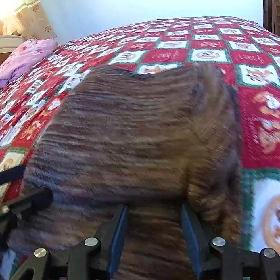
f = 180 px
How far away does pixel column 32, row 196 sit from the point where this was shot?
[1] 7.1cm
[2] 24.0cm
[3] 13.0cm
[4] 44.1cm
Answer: [3]
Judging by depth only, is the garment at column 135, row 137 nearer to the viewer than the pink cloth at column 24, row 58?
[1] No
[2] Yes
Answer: [2]
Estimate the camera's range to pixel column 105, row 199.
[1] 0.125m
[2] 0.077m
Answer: [1]
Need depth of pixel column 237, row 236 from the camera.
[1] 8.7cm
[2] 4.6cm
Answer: [1]
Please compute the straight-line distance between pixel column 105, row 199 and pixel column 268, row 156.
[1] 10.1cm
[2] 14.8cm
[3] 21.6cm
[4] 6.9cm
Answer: [2]
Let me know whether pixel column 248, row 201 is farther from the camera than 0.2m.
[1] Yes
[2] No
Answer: [2]
